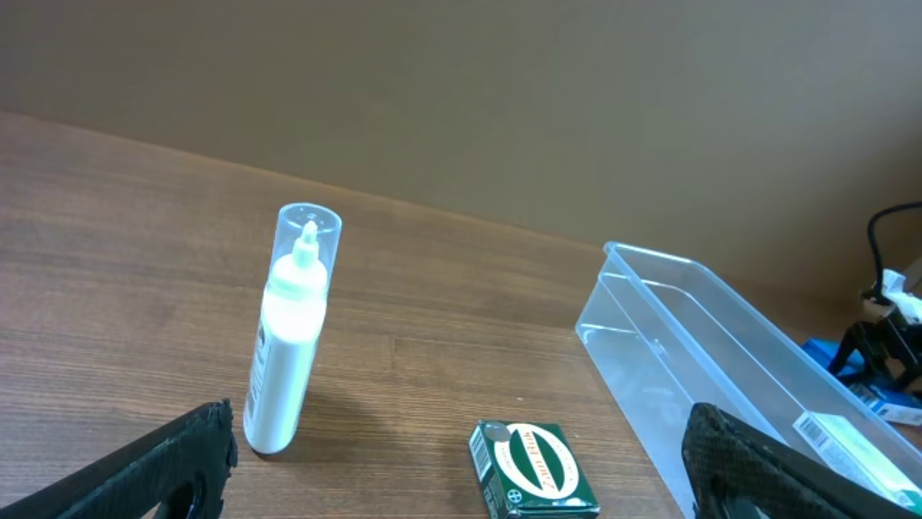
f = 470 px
Q: Does the container at pixel <686, 348> lie on the left-hand or right-hand side of the gripper?
A: right
Q: Determine whether the bottle at pixel <293, 315> is positioned to the right of the gripper in the frame. True or false?
A: false
Q: How far does the arm still need to advance before the fingertips are even with the container at pixel <686, 348> (metres)?
A: ~0.210 metres
Q: Which vertical adjustment, up or down in the camera picture, aims the jaws straight at the green box at pixel <526, 467>?
A: down
Q: Quick check: fingertips to the bottle at pixel <293, 315>, along the approach axis, how far (metres)?
A: ~0.114 metres
Q: What's the camera depth reading for the green box at pixel <526, 467> (metres)?
A: ~0.281 metres
Q: Should the TCP slide left or right to align with the green box at pixel <526, 467>?
A: right
